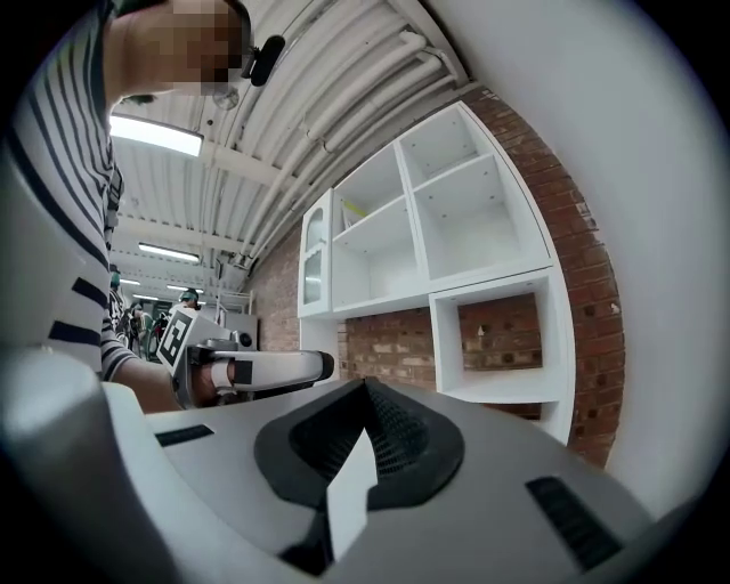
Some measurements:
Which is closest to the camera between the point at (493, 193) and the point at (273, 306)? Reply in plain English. Of the point at (493, 193) and the point at (273, 306), nearest the camera position is the point at (493, 193).
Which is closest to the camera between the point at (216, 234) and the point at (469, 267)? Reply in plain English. Of the point at (216, 234) and the point at (469, 267), nearest the camera position is the point at (469, 267).
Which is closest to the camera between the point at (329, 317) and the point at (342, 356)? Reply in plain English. Of the point at (329, 317) and the point at (342, 356), nearest the camera position is the point at (329, 317).
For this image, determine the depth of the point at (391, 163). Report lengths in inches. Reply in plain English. Measured from the camera, the point at (391, 163) is 26.9 inches away.
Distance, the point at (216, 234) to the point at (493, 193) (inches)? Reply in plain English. The point at (216, 234) and the point at (493, 193) are 141.6 inches apart.
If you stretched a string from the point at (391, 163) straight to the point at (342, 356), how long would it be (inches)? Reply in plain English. Straight-line distance, the point at (391, 163) to the point at (342, 356): 43.4 inches.
